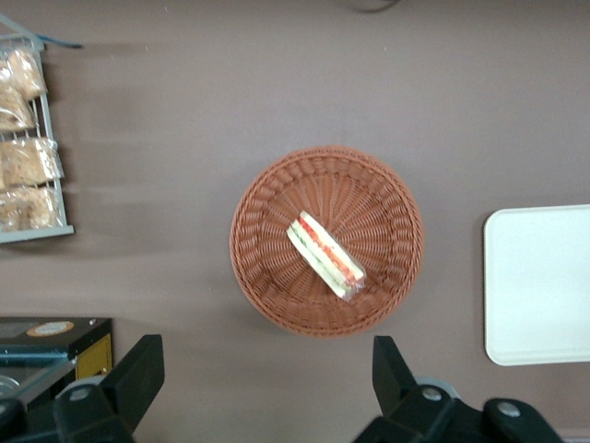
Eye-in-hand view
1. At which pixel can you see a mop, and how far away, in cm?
This photo doesn't show any mop.
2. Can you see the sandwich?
yes
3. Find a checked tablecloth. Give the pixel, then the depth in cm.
I don't see the checked tablecloth anywhere in the frame.
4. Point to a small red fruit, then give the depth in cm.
I can't tell, because I don't see any small red fruit.
